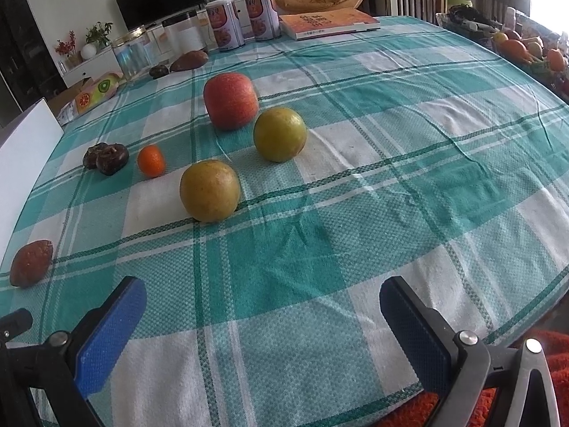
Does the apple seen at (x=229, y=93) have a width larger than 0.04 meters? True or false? true
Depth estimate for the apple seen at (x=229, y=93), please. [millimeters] It's about 274 millimeters away.
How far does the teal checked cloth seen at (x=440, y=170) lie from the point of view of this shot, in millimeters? Roughly 209 millimeters from the viewpoint.
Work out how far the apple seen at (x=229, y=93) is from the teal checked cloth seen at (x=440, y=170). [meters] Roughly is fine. ~0.22 meters
